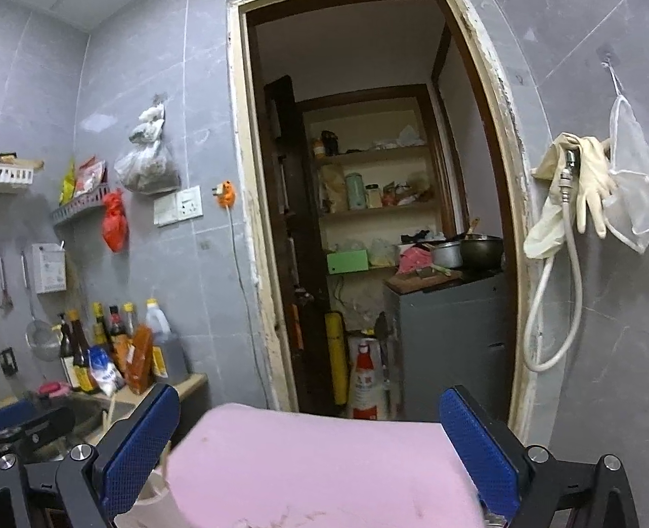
Give me the depth of the point at <191, 412>. I need it in metres.
~0.868 m.
Which of the point at <353, 393> and the point at <426, 393> is the camera farther from?
The point at <353, 393>.
hey which is further back, the point at <452, 112> or the point at <216, 119>
The point at <452, 112>.
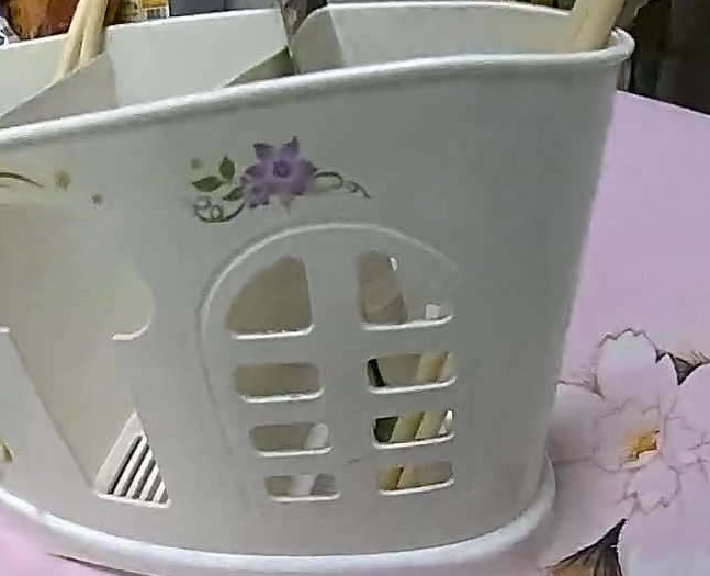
Give me the depth of the point at <673, 37>. I need it in metres.
~1.261 m.
Which of the point at <127, 271> and the point at <606, 261> is the camera farther from?
The point at <606, 261>.
hey which is further back, the point at <195, 326> or the point at <300, 518>
The point at <300, 518>.
